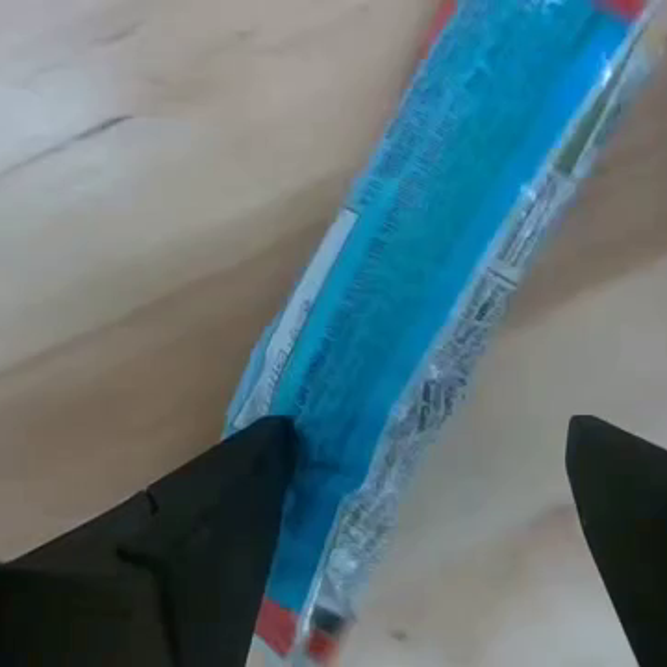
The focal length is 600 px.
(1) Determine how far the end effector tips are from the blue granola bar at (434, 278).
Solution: 0.030 meters
